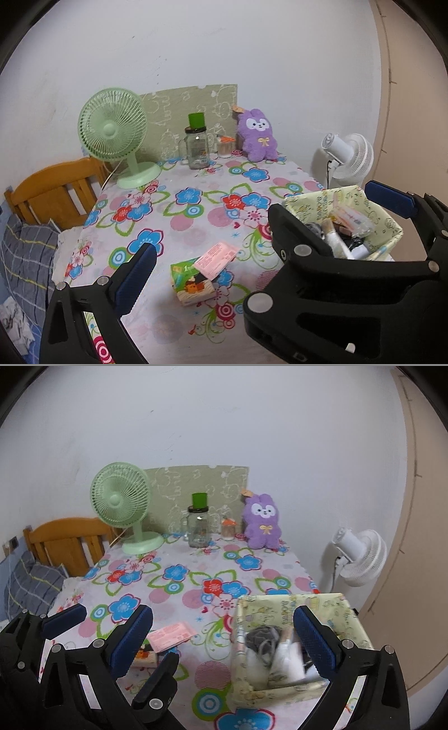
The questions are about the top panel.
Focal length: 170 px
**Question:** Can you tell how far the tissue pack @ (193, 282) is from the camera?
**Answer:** About 9.0in from the camera.

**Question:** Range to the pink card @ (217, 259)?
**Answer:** Somewhere near 10.4in.

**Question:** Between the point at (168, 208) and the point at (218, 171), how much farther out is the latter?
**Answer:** The gap is 5.9in.

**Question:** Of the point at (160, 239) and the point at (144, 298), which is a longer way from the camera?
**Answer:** The more distant is the point at (160, 239).

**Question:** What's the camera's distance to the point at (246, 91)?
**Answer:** That's 23.4in.

